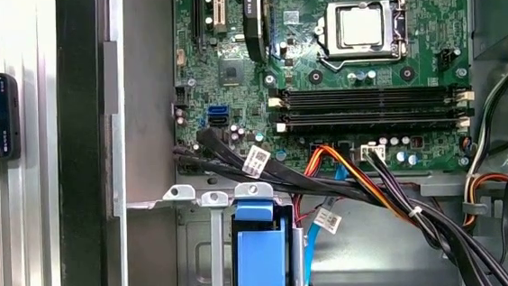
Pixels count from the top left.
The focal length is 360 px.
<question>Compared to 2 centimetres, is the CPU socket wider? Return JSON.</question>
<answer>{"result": true}</answer>
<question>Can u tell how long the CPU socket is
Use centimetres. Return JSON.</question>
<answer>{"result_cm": 7.2}</answer>
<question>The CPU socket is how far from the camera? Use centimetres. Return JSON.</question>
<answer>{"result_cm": 28.9}</answer>
